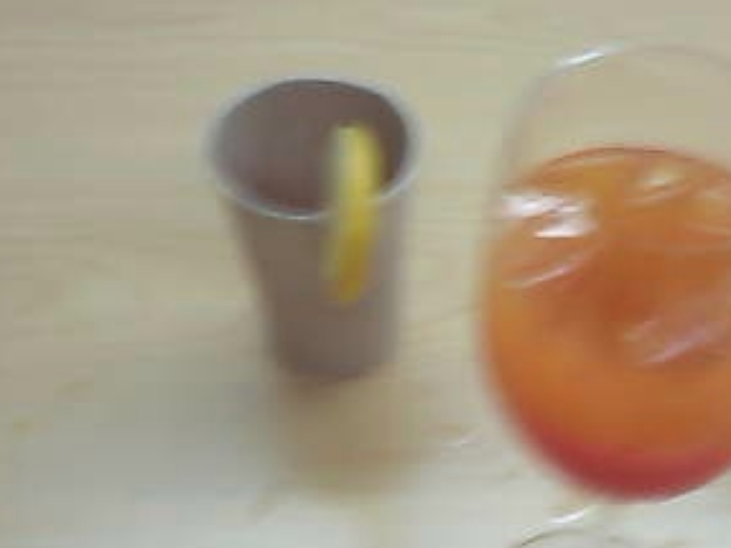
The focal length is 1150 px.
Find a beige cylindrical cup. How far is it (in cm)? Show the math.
Pixel: (271, 136)
Opposite edges: (312, 77), (312, 373)
Apparent span = 373 - 77 = 296 px
True span ~ 10.7 cm
Distance = focal length * true span / apparent span = 1150 * 10.7 / 296 = 41.6 cm
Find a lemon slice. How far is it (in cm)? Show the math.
Pixel: (355, 156)
Opposite edges: (348, 302), (357, 126)
Apparent span = sqrt((357 - 348)**2 + (302 - 126)**2) = 176 px
True span ~ 5.3 cm
Distance = focal length * true span / apparent span = 1150 * 5.3 / 176 = 34.6 cm
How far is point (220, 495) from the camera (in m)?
0.41
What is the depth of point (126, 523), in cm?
40.2
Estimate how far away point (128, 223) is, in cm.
49.4
